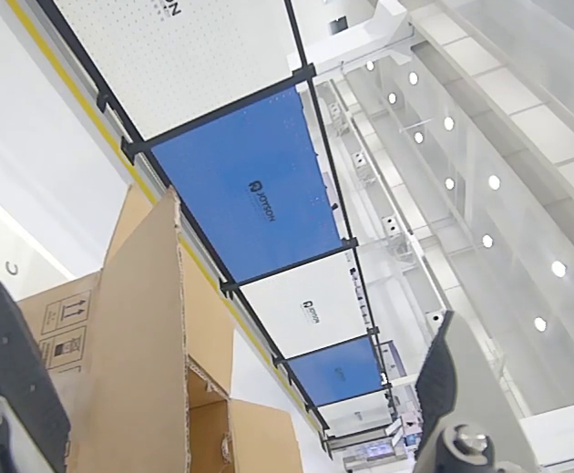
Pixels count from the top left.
Input: Please identify which of pixel 511,311 and pixel 204,229 is nearest the camera.
Output: pixel 204,229
Input: Please identify which of pixel 490,90 and pixel 406,186 is nearest the camera.
Output: pixel 490,90
Input: Please identify which of pixel 30,15 and pixel 533,65 is nearest the camera.
Output: pixel 30,15
Input: What's the distance to pixel 408,188 from the camera position?
Output: 7.99 m
